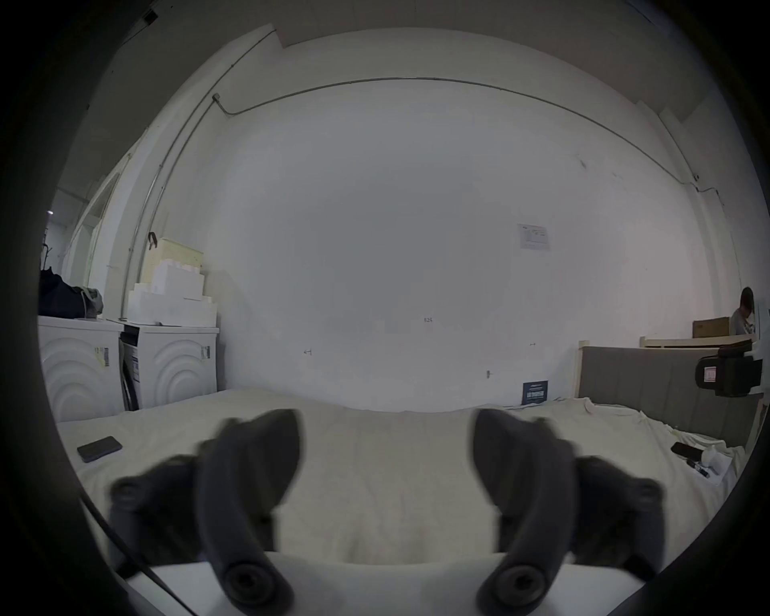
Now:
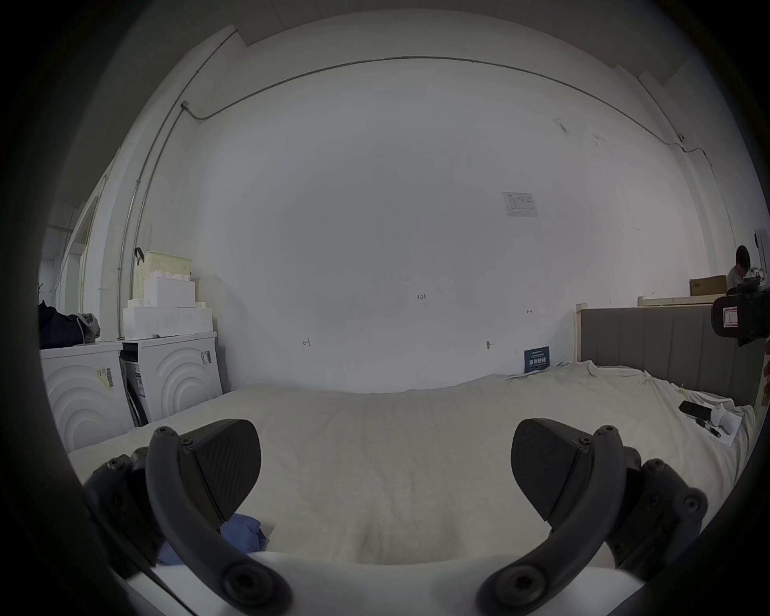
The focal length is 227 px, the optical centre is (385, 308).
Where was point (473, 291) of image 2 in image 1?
[478, 319]
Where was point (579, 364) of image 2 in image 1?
[576, 400]
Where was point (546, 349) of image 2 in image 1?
[545, 383]
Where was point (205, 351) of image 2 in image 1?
[206, 346]
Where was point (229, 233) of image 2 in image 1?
[244, 232]
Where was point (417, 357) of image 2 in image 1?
[416, 379]
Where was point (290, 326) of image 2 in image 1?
[293, 333]
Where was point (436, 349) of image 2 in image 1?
[436, 373]
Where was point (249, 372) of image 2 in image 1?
[246, 373]
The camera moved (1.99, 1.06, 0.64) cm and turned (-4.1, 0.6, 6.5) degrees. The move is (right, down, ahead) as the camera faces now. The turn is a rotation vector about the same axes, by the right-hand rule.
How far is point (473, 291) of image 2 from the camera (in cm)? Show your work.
Same point in image 1: (478, 319)
Lens distortion: small
Without the rotation = (478, 319) rotated by (4.1, -0.6, -6.5) degrees = (475, 292)
Parallax in x = 475 − 473 = 2 px, too small to triangulate
Depth ≈ 114.6 cm
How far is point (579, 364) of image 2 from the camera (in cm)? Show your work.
Same point in image 1: (576, 400)
Lens distortion: too large to triangulate
Depth ≈ 91.0 cm
